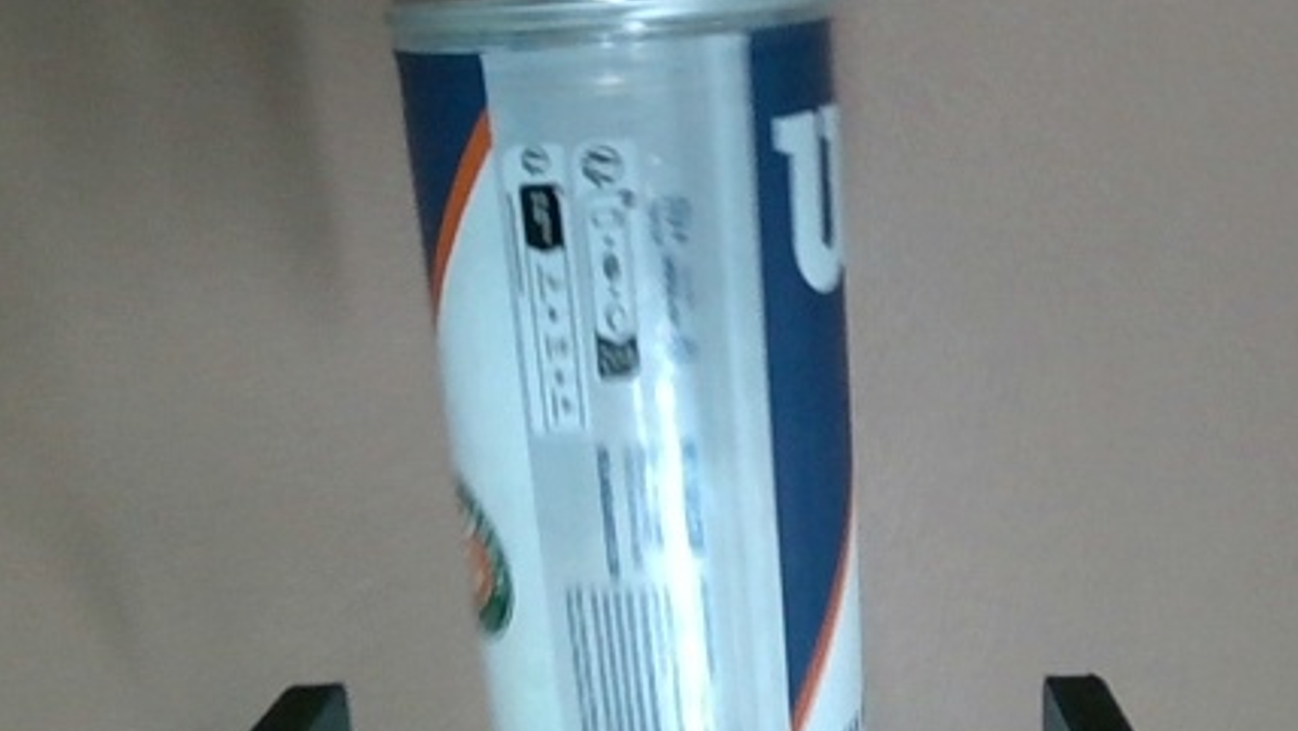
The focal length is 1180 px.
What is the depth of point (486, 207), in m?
0.165
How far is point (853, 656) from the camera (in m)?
0.207
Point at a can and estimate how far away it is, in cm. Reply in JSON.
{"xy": [626, 147], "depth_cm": 16.2}
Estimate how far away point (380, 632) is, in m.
0.258
